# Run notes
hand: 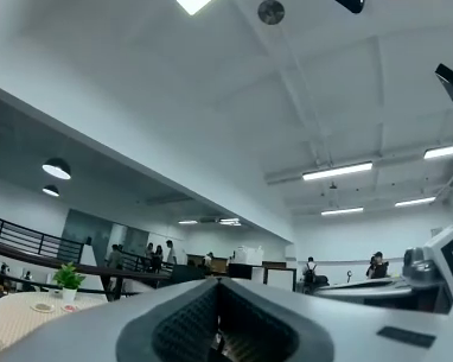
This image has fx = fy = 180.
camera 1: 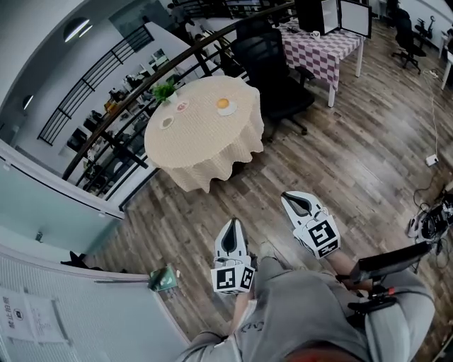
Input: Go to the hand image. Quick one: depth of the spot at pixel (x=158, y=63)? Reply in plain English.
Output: Looking through the camera, the spot at pixel (x=158, y=63) is about 7.7 feet away.
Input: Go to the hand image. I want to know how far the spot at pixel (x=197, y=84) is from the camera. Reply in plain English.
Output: The camera sees the spot at pixel (x=197, y=84) at a depth of 9.0 feet.
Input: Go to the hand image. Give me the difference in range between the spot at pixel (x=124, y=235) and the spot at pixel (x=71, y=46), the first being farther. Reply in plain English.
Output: Compared with the spot at pixel (x=71, y=46), the spot at pixel (x=124, y=235) is farther from the lens by 17.6 feet.
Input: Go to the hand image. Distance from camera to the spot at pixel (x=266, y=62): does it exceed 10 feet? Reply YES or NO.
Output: NO
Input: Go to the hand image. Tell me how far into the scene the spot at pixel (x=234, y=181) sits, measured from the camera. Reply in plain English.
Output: The distance between the camera and the spot at pixel (x=234, y=181) comes out to 11.6 feet.
